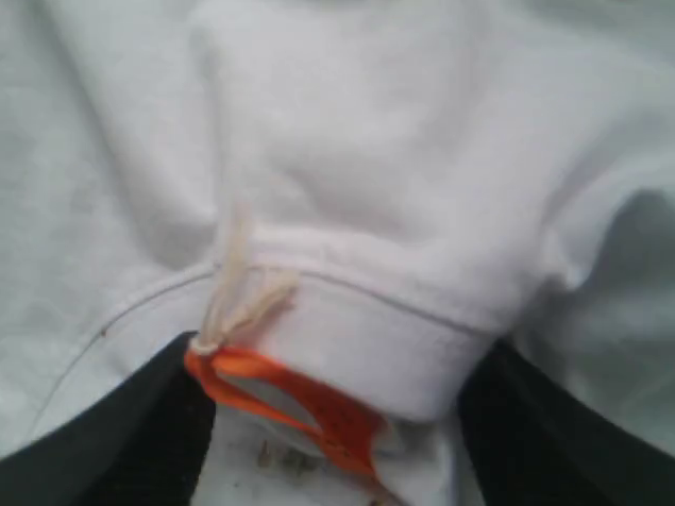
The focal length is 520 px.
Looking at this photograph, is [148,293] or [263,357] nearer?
[263,357]

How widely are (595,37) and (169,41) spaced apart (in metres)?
0.095

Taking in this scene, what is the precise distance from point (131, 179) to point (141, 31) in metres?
0.036

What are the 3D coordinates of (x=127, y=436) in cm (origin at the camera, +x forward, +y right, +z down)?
(7.6, -3.0, 2.6)

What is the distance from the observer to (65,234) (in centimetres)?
14.1

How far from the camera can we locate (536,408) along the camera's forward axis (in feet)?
0.278

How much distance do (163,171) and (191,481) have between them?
6.9 cm

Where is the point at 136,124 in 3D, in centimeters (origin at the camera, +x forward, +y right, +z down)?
(12.7, -4.9, -3.1)

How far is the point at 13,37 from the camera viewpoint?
0.435 ft

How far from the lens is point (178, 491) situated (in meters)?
0.098

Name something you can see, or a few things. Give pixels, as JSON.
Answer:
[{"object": "ribbed collar", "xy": [400, 338]}, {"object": "orange neck tag", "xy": [305, 408]}]

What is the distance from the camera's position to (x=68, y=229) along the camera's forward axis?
0.141 metres

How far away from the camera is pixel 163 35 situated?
0.409ft

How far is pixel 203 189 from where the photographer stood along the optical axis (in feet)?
0.412

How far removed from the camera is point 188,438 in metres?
0.102

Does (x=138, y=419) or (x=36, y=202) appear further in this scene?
(x=36, y=202)
